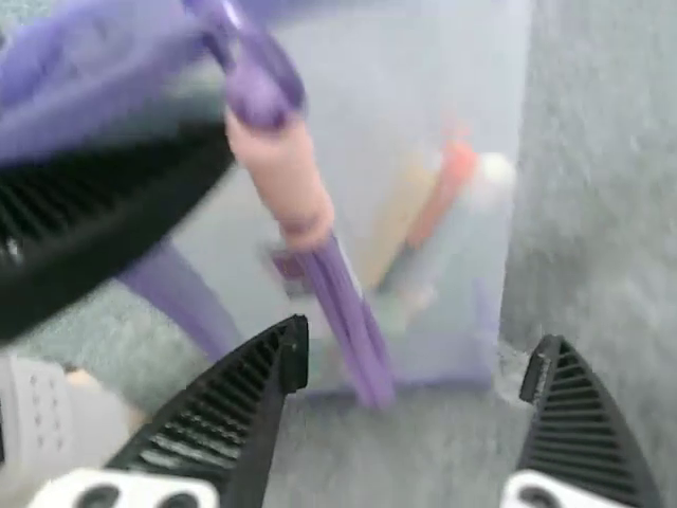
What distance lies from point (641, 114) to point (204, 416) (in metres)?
0.31

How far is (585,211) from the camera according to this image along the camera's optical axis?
10.88 inches

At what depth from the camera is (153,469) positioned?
81mm

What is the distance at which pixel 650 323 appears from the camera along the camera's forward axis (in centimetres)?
24.5

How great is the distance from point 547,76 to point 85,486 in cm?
34.0

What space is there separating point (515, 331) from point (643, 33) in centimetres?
22.8

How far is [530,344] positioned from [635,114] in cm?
16.3

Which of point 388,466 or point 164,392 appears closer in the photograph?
point 388,466

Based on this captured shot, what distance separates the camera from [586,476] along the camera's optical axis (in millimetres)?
79

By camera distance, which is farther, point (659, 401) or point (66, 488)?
point (659, 401)

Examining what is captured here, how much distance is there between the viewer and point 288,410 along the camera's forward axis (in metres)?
0.26

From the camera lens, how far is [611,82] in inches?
12.16

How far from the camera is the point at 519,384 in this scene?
24.4 cm

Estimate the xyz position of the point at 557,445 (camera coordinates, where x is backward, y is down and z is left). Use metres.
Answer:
(-0.086, 0.034, -0.038)

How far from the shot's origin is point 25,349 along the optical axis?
306 millimetres

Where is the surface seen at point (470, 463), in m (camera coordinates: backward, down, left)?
(-0.233, 0.101, -0.059)

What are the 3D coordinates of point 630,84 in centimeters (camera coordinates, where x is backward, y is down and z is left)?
(-30.6, -10.9, -18.0)

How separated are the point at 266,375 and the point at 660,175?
27.0cm

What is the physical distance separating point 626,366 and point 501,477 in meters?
0.08

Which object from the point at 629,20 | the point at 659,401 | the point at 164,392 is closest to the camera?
the point at 659,401

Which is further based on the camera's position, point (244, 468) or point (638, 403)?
point (638, 403)

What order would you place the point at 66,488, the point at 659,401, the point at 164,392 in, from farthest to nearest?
the point at 164,392
the point at 659,401
the point at 66,488

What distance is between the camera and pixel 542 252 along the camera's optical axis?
27.1 cm
